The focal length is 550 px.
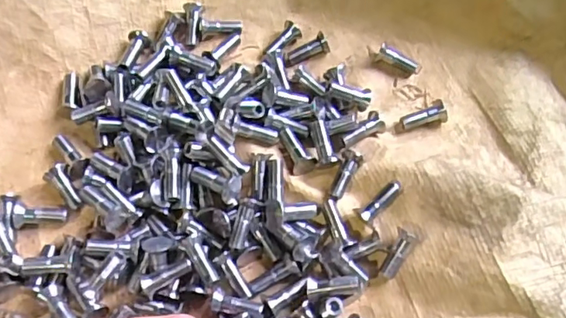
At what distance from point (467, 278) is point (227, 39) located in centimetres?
26.8

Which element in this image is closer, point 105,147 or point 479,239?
point 479,239

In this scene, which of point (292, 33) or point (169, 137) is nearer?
point (169, 137)

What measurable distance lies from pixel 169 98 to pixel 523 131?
10.80 inches

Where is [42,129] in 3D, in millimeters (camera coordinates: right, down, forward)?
(-190, -23, 430)

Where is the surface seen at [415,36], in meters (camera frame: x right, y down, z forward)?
(0.114, -0.105, 0.471)

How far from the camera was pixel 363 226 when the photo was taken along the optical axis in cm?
39.1

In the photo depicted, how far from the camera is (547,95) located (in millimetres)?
441

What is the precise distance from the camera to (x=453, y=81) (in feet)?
1.502

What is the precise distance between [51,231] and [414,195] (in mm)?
263

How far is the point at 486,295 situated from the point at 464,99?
17.3cm

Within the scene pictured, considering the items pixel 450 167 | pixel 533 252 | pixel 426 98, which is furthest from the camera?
pixel 426 98

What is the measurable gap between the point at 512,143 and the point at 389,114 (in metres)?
0.096

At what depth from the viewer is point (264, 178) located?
0.396m

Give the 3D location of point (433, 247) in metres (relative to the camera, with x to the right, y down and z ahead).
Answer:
(0.102, 0.061, 0.373)

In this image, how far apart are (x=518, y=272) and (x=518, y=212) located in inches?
1.58

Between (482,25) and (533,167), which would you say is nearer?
(533,167)

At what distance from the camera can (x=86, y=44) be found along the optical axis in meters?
0.450

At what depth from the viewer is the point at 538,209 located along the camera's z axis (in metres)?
0.360

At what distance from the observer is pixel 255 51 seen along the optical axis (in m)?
0.469

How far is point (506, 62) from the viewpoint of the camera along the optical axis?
0.455 meters

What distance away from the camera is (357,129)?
16.43 inches

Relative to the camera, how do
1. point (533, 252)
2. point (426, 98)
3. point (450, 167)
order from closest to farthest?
point (533, 252), point (450, 167), point (426, 98)
